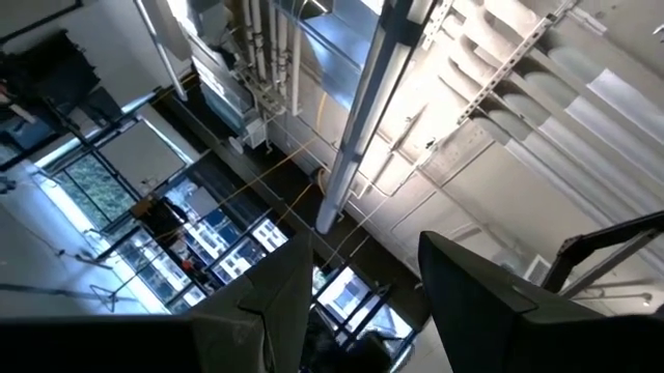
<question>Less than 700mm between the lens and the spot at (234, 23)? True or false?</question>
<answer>false</answer>
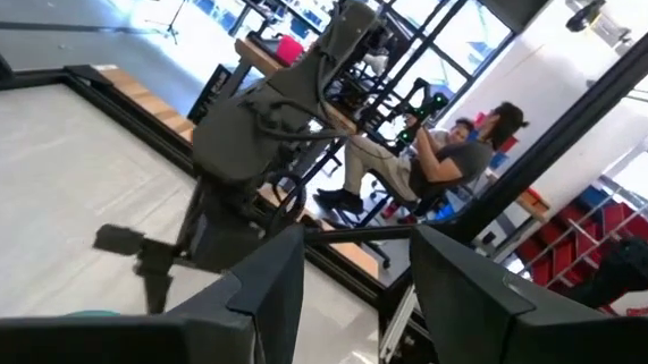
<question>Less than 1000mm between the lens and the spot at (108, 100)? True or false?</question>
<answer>true</answer>
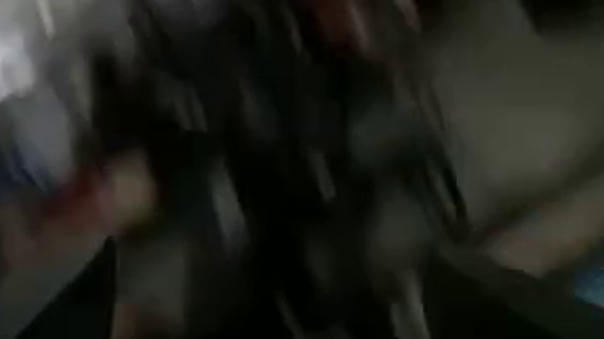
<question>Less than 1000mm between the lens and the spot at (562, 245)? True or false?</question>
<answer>true</answer>
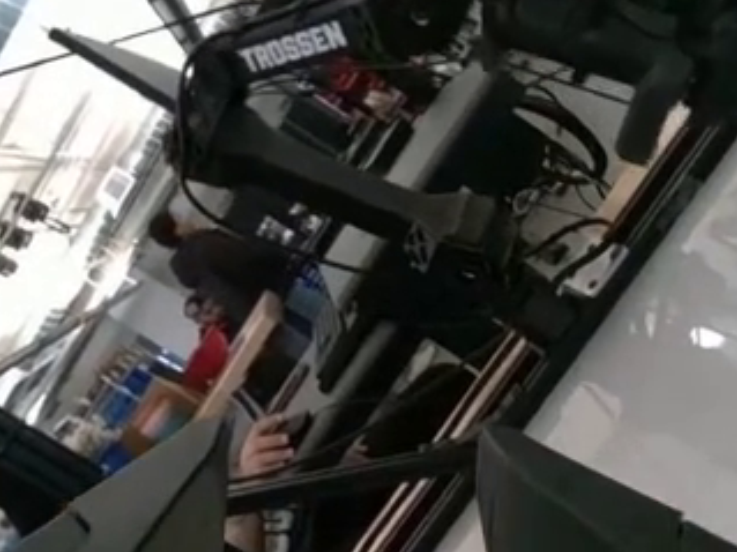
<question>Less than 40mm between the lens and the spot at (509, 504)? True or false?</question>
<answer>false</answer>
